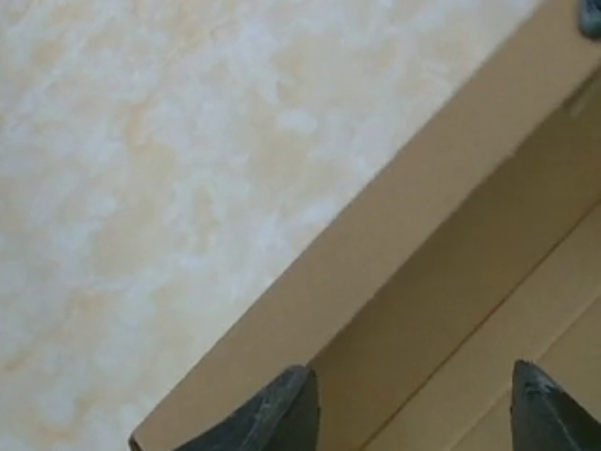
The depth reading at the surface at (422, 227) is 20 cm.
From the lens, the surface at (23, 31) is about 55 cm away.
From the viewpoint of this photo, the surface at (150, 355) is 40 cm away.
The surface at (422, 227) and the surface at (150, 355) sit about 24 cm from each other.
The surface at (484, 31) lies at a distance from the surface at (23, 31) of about 33 cm.
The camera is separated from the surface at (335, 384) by 26 cm.
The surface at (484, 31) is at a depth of 37 cm.
